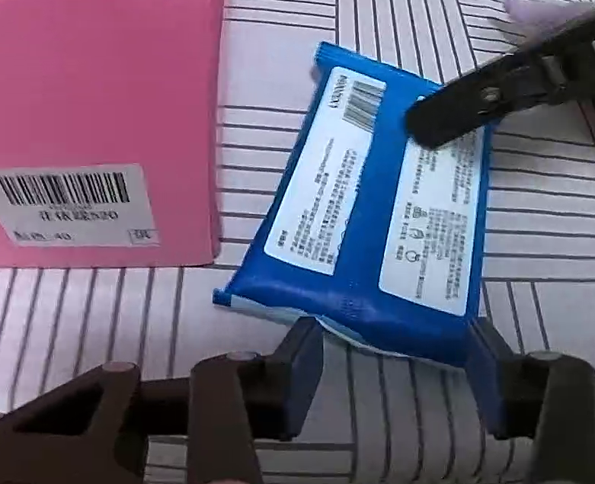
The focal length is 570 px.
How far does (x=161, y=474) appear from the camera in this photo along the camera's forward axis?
0.15m

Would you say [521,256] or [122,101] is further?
[521,256]

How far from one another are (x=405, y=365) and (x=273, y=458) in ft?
0.17

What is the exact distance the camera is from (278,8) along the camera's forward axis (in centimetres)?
26.6

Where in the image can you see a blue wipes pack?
(369, 200)

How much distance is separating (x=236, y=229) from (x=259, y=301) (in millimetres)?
35

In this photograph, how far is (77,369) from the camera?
16.4cm

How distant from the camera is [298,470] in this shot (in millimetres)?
155

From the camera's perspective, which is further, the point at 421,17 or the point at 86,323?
the point at 421,17

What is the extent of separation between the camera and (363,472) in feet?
0.51

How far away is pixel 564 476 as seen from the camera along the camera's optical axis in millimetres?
60

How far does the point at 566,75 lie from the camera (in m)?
0.14

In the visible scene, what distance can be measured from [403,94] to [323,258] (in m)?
0.08

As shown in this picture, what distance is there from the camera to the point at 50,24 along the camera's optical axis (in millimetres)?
98

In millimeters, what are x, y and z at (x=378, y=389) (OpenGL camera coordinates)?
(24, -45, -168)

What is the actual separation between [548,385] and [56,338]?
0.14 meters

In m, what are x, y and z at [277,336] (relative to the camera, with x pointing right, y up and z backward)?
(-0.007, -0.029, -0.175)

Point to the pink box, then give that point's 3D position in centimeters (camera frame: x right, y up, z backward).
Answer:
(1, 93), at (-6.7, 3.1, -11.1)

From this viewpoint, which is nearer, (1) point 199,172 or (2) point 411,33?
(1) point 199,172
